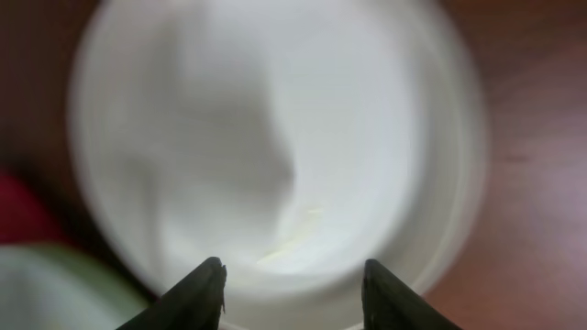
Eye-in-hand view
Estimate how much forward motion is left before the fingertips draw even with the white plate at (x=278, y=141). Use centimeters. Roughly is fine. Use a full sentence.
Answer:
Depth-wise, along the approach, the white plate at (x=278, y=141) lies in front of the fingers by 6 centimeters.
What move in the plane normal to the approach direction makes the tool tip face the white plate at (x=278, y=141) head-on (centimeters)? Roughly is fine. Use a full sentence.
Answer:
Aiming the tool tip at the white plate at (x=278, y=141) without moving forward requires 1 centimeter left and 2 centimeters up.
